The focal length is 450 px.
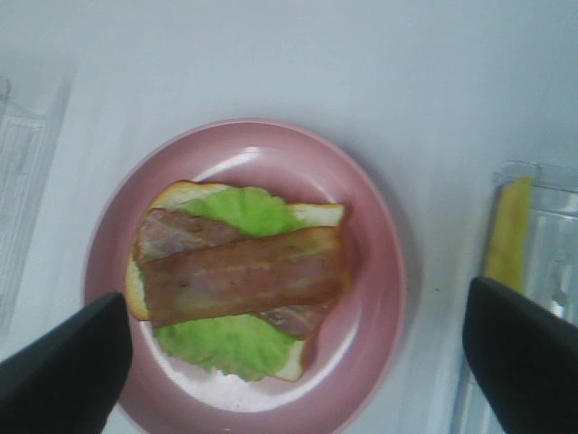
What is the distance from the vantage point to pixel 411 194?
0.29 metres

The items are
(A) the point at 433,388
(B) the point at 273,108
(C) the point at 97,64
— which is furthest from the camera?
(C) the point at 97,64

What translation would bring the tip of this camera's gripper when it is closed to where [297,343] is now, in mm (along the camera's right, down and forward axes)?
(5, 52, 146)

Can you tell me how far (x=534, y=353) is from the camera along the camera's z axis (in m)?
0.09

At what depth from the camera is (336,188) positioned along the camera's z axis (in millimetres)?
282

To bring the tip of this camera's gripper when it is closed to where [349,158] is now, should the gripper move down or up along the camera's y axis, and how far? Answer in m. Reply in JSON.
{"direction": "up", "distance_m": 0.056}

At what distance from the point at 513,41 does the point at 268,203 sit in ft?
0.61

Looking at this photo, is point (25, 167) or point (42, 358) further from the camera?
point (25, 167)

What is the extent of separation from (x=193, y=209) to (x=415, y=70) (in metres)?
0.17

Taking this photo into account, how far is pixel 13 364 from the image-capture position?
84mm

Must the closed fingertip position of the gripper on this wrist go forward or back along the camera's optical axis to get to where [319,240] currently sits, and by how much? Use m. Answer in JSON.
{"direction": "forward", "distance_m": 0.145}

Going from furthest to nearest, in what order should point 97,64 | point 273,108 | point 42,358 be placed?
point 97,64 > point 273,108 > point 42,358

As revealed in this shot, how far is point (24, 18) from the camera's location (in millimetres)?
374

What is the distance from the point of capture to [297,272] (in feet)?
0.87

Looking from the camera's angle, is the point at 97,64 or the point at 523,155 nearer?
the point at 523,155

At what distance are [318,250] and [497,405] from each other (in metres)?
0.16

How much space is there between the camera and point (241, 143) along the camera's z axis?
11.61 inches

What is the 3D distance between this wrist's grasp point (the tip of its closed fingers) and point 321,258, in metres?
0.14

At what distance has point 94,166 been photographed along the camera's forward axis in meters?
0.34

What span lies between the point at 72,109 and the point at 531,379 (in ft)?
1.17

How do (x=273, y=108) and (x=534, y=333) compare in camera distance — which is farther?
(x=273, y=108)

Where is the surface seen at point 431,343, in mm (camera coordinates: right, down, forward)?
(86, 86, 276)

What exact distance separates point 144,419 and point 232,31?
10.47 inches

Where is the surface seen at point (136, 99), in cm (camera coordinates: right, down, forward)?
(-11.5, -7.6, 34.3)

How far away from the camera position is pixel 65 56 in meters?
0.36

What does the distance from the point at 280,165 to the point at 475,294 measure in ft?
0.63

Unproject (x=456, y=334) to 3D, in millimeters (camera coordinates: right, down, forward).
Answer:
(101, 81, 275)
